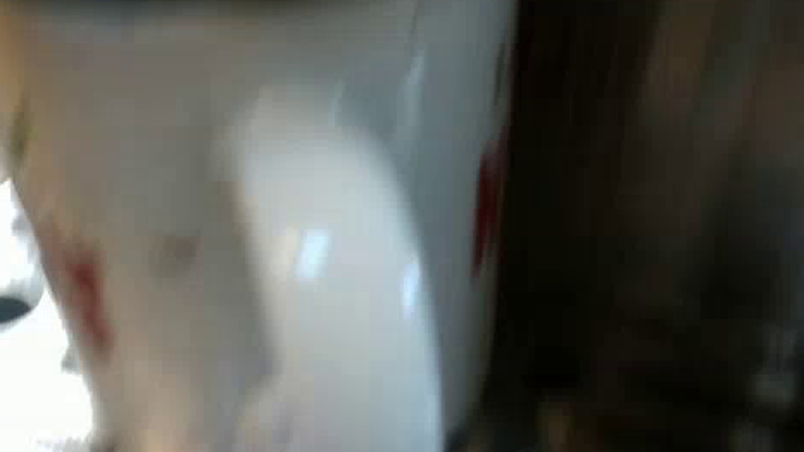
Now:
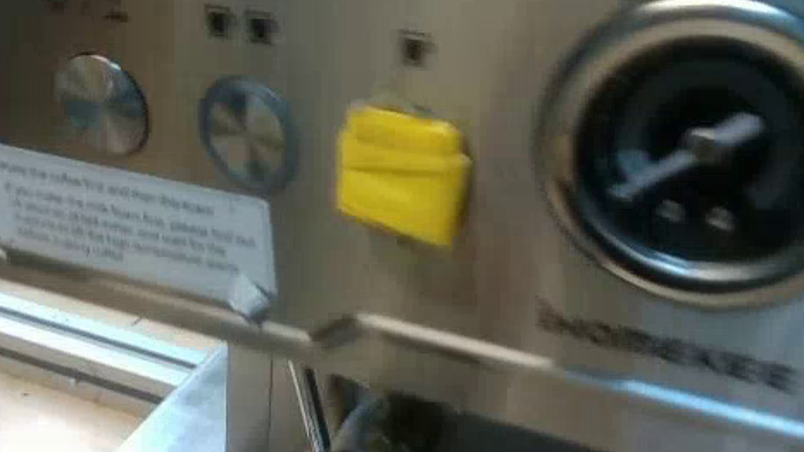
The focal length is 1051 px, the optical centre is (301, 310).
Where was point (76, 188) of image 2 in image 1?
out of view
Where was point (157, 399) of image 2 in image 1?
hidden
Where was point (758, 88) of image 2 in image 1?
out of view
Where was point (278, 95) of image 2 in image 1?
out of view
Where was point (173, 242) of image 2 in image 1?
out of view
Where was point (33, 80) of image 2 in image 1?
out of view
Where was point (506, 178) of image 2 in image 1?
out of view
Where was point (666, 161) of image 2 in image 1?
out of view
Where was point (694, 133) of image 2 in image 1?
out of view
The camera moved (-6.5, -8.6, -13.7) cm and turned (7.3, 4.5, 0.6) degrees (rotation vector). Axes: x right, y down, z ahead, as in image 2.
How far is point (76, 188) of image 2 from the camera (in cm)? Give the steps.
In image 1: out of view, so can't triangulate
Depth ≈ 20.8 cm
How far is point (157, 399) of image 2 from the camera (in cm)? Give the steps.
In image 1: hidden, so can't triangulate
Depth ≈ 54.3 cm
